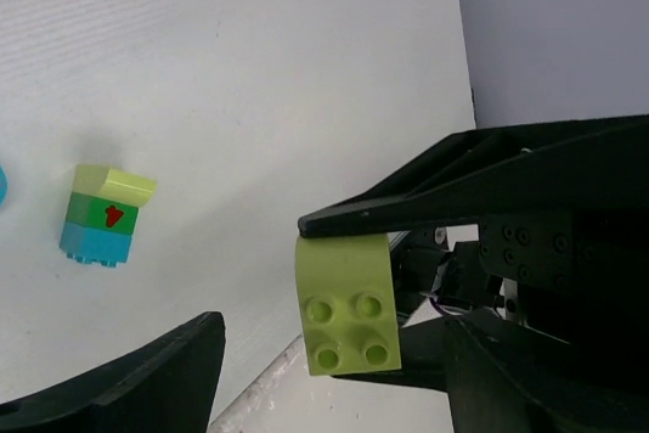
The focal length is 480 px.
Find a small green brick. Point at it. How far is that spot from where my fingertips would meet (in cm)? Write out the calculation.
Where the fingertips would meet: pixel (330, 323), depth ≈ 14.9 cm
Small green brick: pixel (89, 212), depth ≈ 28.9 cm
Ahead = object depth − fingertip depth = 28.9 − 14.9 = 14.0 cm
Right of the fingertips ≈ -15.3 cm
Down from the fingertips ≈ -5.2 cm
Total distance = √(ahead² + right² + down²) = √(14.0² + (-15.3)² + (-5.2)²) = 21.4 cm
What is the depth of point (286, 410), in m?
0.505
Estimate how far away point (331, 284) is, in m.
0.152
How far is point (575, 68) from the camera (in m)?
0.638
